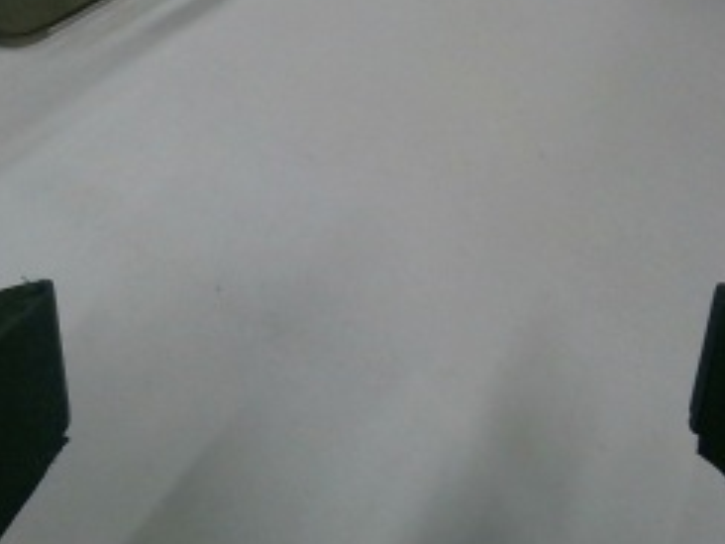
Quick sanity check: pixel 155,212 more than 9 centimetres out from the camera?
yes

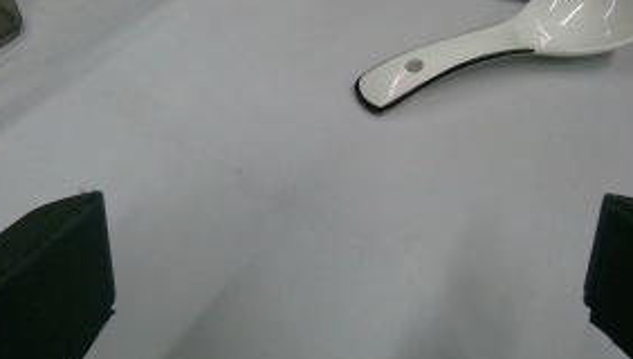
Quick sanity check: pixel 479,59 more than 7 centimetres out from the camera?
yes

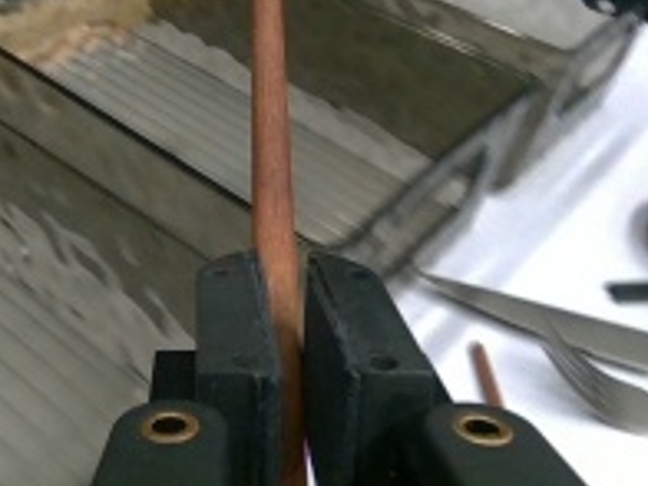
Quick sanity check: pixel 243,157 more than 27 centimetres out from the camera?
yes

